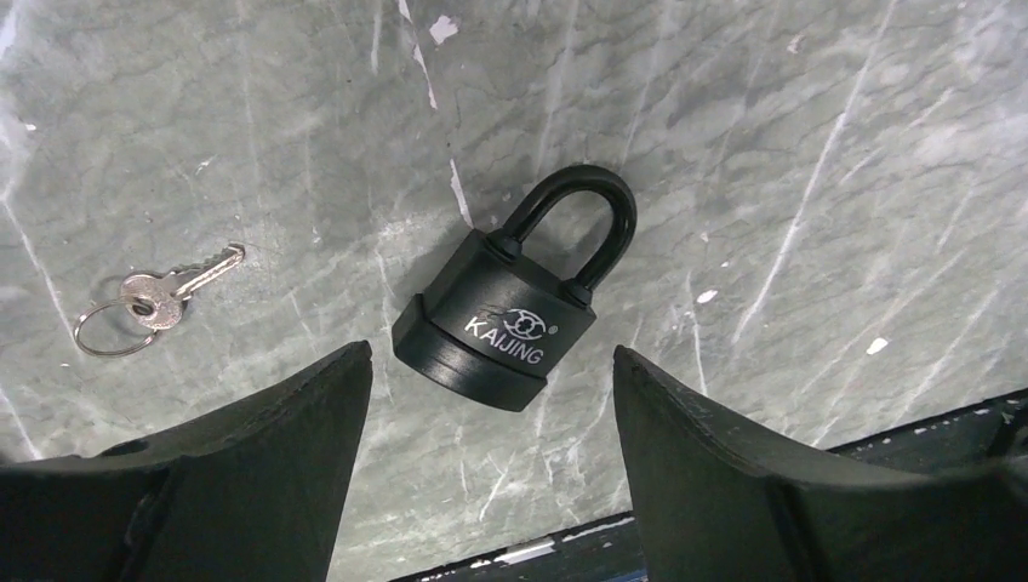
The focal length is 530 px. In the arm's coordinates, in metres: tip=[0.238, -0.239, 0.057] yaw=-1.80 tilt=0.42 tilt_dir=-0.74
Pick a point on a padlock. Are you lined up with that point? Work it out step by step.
Padlock: at (486, 330)
Spot straight below the gripper: (480, 318)
Error right in the image ≈ 0.002 m
Error up in the image ≈ -0.005 m
Image right, in the arm's axes = (cos(yaw), sin(yaw)) = (cos(-1.80), sin(-1.80)) = (-0.227, -0.974)
Image up, in the arm's axes = (-sin(yaw), cos(yaw)) = (0.974, -0.227)
Move = error right × image right + error up × image up = 0.002 × (-0.227, -0.974) + (-0.005) × (0.974, -0.227) = (-0.005, -0.001) m
Target = tip + move = (0.238, -0.239) + (-0.005, -0.001) = (0.233, -0.240) m
Length of the move = √((-0.005)² + (-0.001)²) = 0.005 m
Lined up (within 0.02 m)? 0.005 < 0.02, so yes
